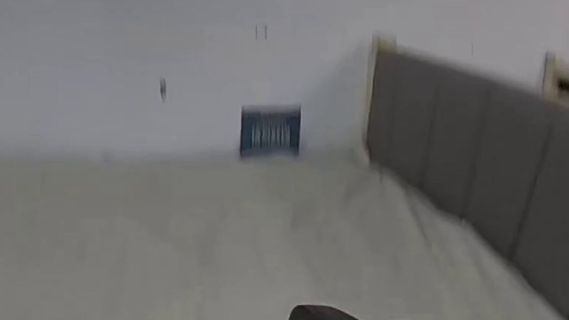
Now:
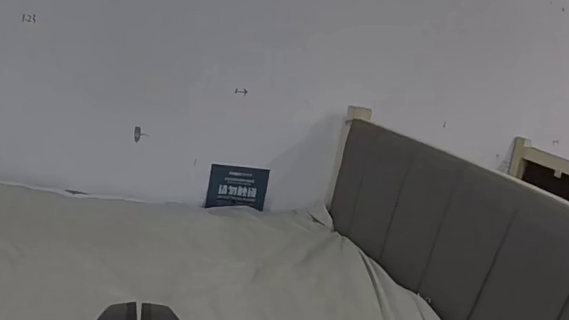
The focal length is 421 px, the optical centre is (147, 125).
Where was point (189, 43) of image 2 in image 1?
out of view
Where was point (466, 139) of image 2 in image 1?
[497, 60]
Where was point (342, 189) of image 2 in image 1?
[375, 121]
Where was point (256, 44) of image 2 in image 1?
out of view
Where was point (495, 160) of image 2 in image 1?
[527, 79]
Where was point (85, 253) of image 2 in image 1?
[123, 213]
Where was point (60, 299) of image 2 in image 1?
[101, 261]
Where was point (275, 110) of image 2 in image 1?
[299, 49]
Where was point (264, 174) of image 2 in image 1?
[295, 113]
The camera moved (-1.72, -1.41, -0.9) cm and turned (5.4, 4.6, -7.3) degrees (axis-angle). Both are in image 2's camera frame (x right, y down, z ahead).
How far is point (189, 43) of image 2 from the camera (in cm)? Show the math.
In image 1: out of view, so can't triangulate
Estimated depth ≈ 113.4 cm
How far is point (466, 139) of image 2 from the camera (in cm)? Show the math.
In image 1: (497, 60)
Lens distortion: too large to triangulate
Estimated depth ≈ 119.7 cm
